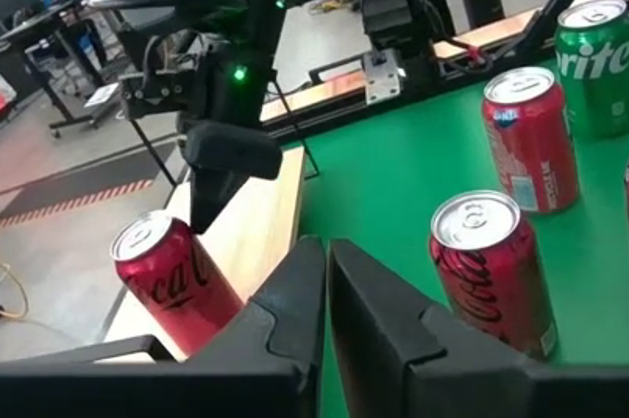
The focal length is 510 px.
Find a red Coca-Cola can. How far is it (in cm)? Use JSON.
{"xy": [484, 245], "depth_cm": 29.7}
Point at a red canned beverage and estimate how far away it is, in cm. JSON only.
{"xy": [522, 94], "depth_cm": 40.6}
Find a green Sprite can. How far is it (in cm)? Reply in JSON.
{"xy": [595, 35], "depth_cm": 44.8}
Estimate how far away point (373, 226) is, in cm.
54.4
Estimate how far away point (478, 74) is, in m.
0.69
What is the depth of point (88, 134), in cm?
418.5
